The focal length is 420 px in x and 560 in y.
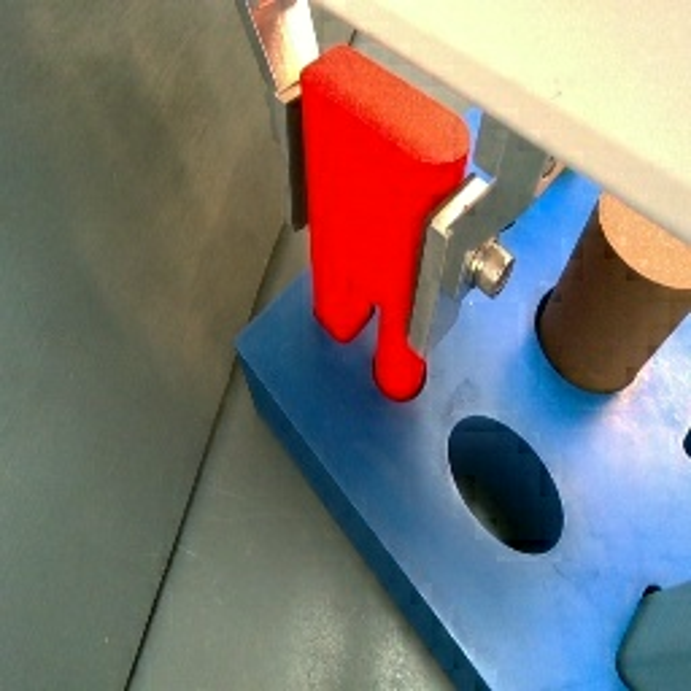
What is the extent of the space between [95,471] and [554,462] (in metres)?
0.182

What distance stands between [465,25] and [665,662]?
0.135 metres

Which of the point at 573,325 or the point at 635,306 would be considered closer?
the point at 635,306

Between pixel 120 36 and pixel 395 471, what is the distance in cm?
20.6

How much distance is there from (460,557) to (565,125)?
0.116 metres

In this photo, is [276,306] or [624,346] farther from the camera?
[276,306]

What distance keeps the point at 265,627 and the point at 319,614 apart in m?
0.024

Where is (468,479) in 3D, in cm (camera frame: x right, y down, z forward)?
(6.3, 4.7, 20.4)

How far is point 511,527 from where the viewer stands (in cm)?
19.5

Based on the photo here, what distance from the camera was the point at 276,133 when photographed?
0.136 metres

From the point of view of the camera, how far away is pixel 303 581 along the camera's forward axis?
19.1cm

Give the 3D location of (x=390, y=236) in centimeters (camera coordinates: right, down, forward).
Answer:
(1.5, -2.4, 12.1)

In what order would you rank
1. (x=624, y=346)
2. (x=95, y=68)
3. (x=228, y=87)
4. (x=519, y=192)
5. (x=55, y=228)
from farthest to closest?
(x=228, y=87)
(x=95, y=68)
(x=55, y=228)
(x=624, y=346)
(x=519, y=192)

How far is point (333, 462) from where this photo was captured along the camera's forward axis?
161 millimetres

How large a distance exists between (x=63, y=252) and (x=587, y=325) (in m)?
0.211

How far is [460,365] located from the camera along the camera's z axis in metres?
0.174

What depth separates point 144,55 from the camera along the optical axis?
0.710ft

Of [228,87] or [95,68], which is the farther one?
[228,87]

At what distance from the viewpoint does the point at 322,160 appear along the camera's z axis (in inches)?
5.07

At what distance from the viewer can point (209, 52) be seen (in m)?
0.247

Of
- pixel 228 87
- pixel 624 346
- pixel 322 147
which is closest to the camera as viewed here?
pixel 322 147

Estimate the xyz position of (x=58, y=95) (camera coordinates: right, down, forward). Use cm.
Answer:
(-12.3, -8.3, 18.4)

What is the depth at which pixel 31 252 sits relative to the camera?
0.168m
